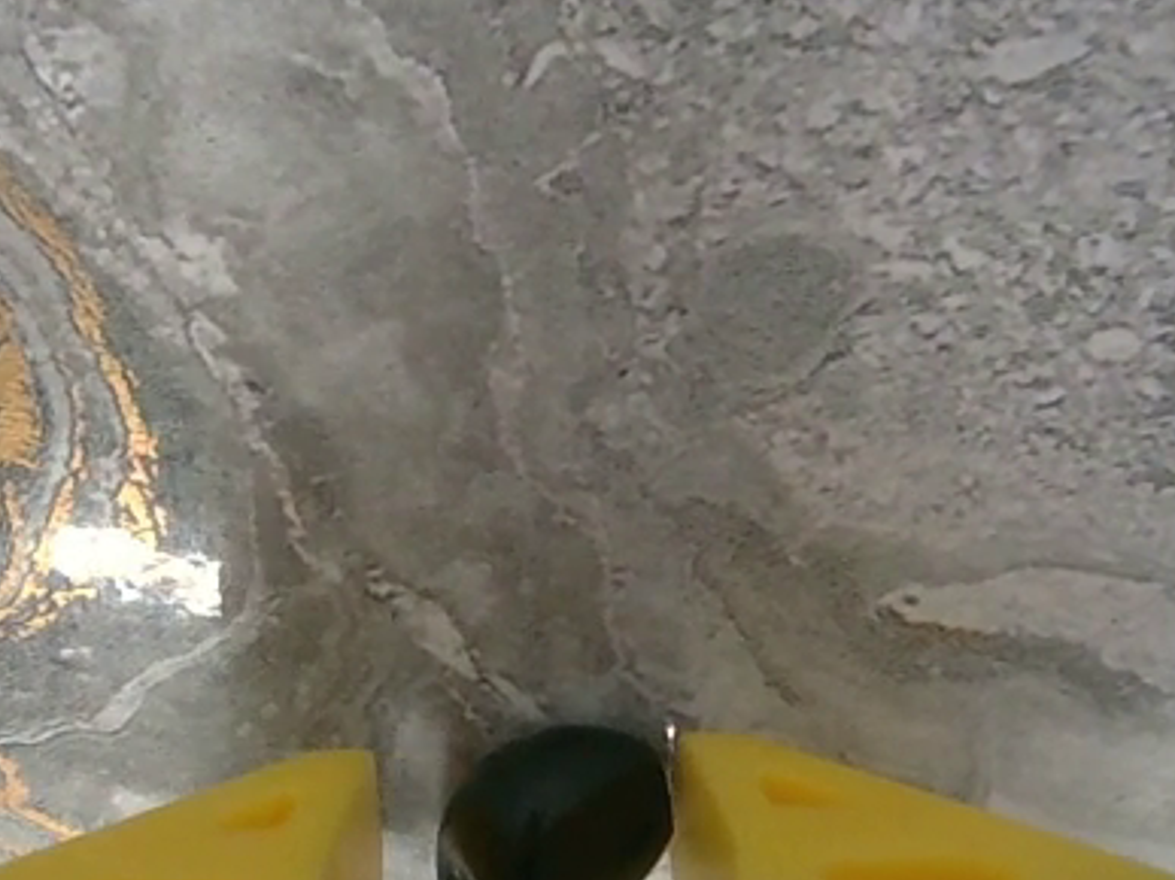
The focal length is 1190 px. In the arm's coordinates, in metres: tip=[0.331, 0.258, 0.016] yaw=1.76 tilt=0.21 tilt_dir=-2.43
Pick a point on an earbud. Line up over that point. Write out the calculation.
Earbud: pixel (557, 829)
Going straight down, the gripper lands at: (527, 795)
Error right in the picture ~ 0.003 m
Error up in the picture ~ 0.003 m
Picture right, in the arm's axes = (cos(yaw), sin(yaw)) = (cos(1.76), sin(1.76)) = (-0.188, 0.982)
Picture up, in the arm's axes = (-sin(yaw), cos(yaw)) = (-0.982, -0.188)
Move = error right * picture right + error up * picture up = 0.003 * (-0.188, 0.982) + 0.003 * (-0.982, -0.188) = (-0.004, 0.002) m
Target = tip + move = (0.331, 0.258) + (-0.004, 0.002) = (0.327, 0.260) m
Length of the move = sqrt((-0.004)**2 + 0.002**2) = 0.004 m
Lined up before moving (within 0.02 m)? 0.004 < 0.02, so yes
